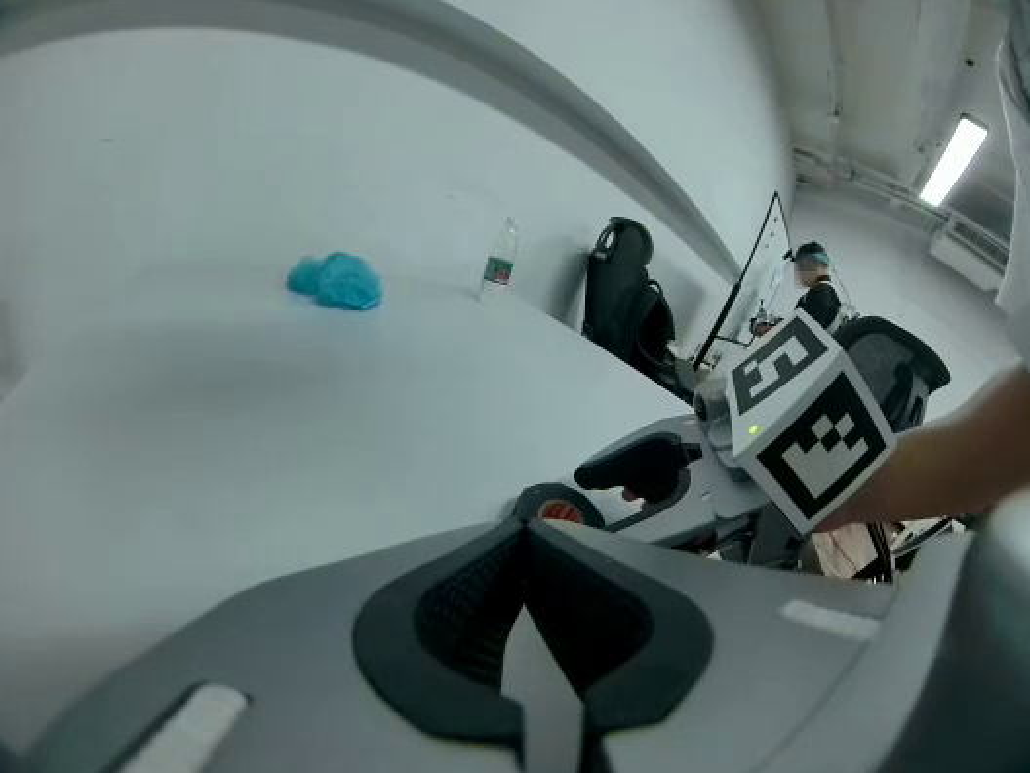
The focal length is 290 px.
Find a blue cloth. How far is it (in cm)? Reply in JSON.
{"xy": [340, 282], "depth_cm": 42.9}
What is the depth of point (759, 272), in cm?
143.1
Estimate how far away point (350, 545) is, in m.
0.152
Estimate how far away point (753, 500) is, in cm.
11.1
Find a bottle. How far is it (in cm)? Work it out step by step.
Pixel: (500, 264)
Edge pixels: (491, 294), (512, 219)
Span in pixels = √((512 − 491)² + (294 − 219)²) = 78 px
Actual span ≈ 18.9 cm
Depth = focal length × actual span / span in pixels = 290 × 18.9 / 78 = 70.3 cm
